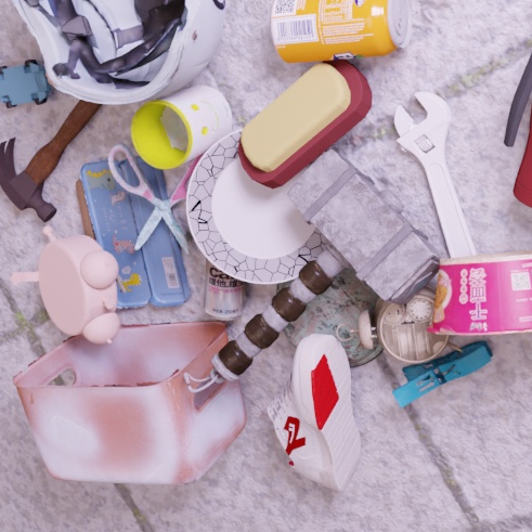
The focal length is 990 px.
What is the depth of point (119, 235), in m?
1.320
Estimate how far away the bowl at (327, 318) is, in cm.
121.9
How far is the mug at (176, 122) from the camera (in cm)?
119.3
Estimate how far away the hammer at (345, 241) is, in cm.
112.9
